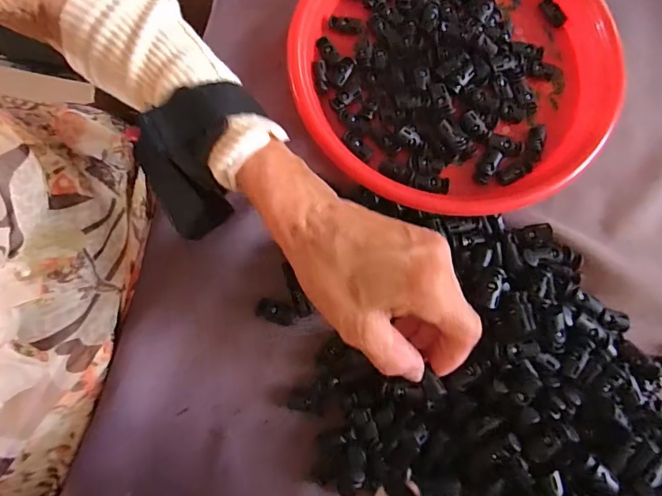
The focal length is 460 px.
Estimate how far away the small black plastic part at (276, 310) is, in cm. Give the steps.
Opposite edges: (256, 306), (297, 317)
Real size ~ 3.1 cm
Size in the image = sqrt((297 - 256)**2 + (317 - 306)**2) = 42 px
Distance from the camera = focal length * real size / size in the image = 460 * 3.1 / 42 = 34.0 cm
